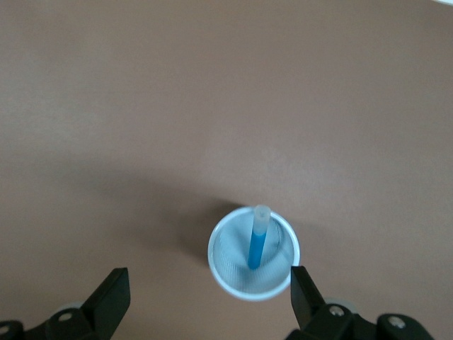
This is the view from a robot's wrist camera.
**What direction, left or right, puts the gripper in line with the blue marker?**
Right.

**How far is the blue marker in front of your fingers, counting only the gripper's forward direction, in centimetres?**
Around 8.6 centimeters.

